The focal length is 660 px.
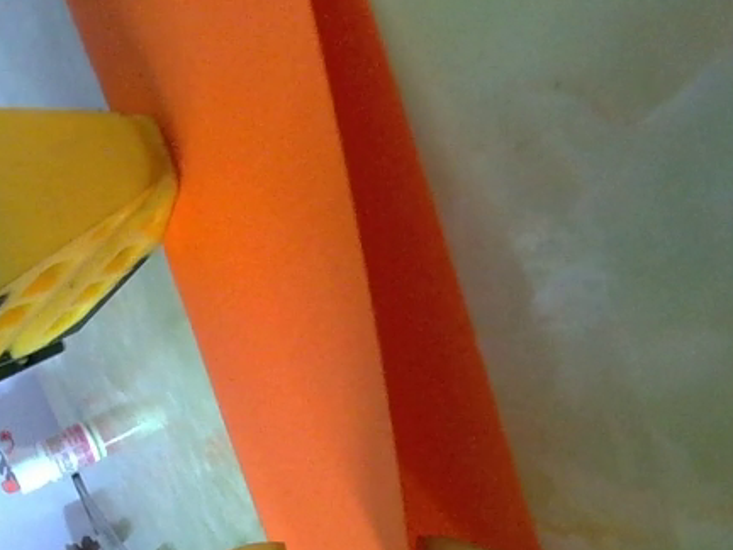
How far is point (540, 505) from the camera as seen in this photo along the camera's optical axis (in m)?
0.08

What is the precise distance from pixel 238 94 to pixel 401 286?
0.04m

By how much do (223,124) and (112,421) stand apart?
262mm

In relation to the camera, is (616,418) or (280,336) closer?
(616,418)

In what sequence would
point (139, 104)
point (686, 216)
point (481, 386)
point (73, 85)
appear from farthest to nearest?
point (73, 85) → point (139, 104) → point (481, 386) → point (686, 216)

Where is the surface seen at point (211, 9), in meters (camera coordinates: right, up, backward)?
(-0.023, 0.039, -0.098)

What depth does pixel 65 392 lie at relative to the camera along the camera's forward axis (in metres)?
0.46

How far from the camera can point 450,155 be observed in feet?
0.23

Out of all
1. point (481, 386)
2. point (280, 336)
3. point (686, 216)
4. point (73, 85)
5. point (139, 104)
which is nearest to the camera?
point (686, 216)

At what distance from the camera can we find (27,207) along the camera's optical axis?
0.359ft

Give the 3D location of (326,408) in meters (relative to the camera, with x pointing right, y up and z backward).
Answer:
(-0.007, -0.023, -0.111)

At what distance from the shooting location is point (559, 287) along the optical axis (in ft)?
0.21

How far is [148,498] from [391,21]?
0.31 metres

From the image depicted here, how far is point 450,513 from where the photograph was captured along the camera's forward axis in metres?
0.09

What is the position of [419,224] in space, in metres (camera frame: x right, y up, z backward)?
(0.006, 0.006, -0.078)

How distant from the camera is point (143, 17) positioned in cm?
11.9

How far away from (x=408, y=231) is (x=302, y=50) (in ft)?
0.09

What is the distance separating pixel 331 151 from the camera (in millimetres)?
85

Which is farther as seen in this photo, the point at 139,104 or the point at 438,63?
the point at 139,104

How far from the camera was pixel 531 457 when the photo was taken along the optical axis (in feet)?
0.25

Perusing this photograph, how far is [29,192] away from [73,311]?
0.142 ft

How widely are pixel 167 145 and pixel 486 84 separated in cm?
8.3

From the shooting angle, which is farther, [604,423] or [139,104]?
[139,104]
